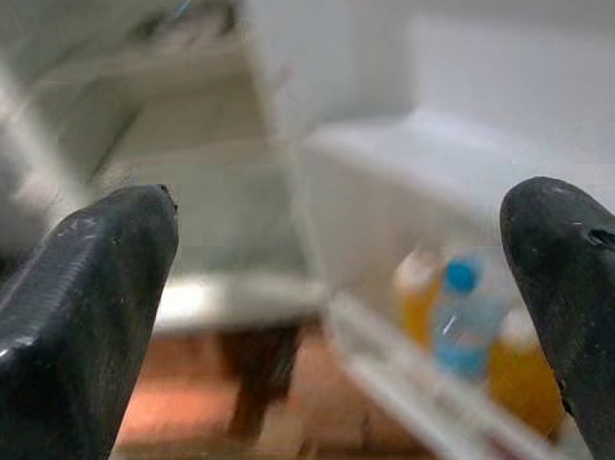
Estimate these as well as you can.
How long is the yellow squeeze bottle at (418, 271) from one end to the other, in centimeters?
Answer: about 9.3 centimeters
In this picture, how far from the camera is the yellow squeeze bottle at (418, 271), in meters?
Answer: about 0.515 meters
